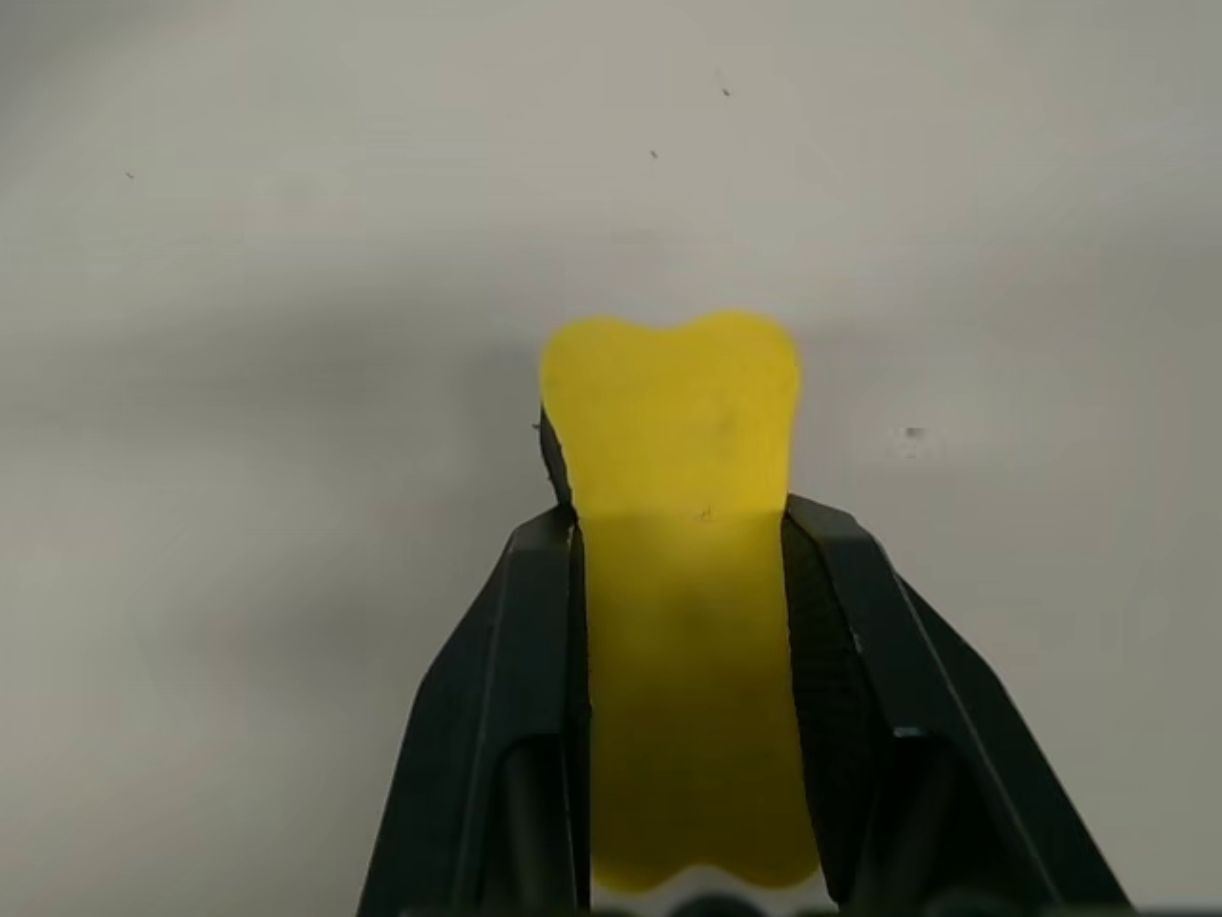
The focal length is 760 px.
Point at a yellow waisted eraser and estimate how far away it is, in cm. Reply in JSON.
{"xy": [673, 419], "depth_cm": 9.1}
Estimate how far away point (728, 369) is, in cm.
9.1
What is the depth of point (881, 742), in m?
0.061
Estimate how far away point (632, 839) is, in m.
0.078
